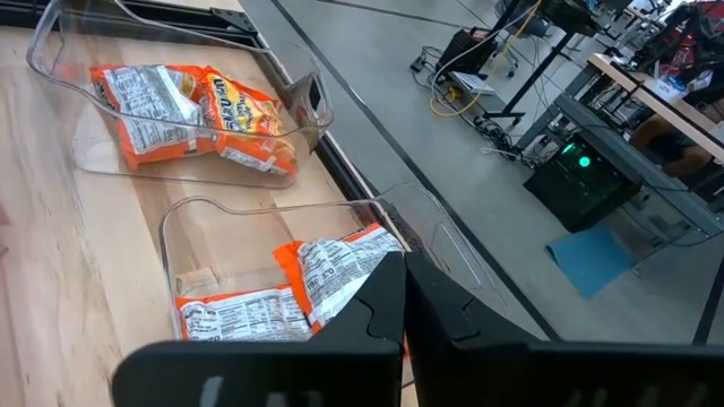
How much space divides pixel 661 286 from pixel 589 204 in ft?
2.59

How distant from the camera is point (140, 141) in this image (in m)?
0.36

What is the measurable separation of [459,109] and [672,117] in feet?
4.67

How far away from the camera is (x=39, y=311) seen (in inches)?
10.74

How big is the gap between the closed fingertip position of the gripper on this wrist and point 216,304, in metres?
0.23

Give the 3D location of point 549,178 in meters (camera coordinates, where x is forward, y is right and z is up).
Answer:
(2.555, 1.272, 0.198)

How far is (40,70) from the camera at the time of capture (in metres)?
0.29

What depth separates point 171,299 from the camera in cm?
31.7

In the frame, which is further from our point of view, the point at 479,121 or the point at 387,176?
the point at 479,121

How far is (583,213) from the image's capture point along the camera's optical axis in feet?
7.91

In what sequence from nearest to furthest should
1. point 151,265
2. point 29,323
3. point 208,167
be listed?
point 29,323 < point 151,265 < point 208,167

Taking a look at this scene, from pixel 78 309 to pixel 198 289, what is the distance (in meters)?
0.09

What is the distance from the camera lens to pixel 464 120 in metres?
3.02

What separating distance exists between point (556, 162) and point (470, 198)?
0.75 m

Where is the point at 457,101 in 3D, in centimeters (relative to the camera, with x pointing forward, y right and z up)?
(315.5, 77.7, 90.7)

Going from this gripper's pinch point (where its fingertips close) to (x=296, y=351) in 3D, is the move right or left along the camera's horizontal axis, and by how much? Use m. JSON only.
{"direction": "left", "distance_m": 0.017}

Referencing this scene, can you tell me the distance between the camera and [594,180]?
2351 millimetres

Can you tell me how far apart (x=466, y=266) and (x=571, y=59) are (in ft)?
11.44

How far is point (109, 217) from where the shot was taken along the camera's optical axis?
13.40 inches

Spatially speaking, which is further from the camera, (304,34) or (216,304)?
(304,34)

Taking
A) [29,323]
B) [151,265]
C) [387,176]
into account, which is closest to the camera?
[29,323]

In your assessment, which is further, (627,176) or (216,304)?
(627,176)

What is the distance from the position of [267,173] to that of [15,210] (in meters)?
0.22

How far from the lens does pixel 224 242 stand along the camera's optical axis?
374 mm

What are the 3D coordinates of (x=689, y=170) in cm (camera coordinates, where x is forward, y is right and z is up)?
(226.4, 200.9, 22.7)

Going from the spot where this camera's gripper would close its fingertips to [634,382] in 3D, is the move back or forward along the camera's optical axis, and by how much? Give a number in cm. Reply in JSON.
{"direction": "back", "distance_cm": 7.5}

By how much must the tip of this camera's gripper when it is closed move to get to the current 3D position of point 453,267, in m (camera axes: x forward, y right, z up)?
(0.255, 0.074, -0.042)
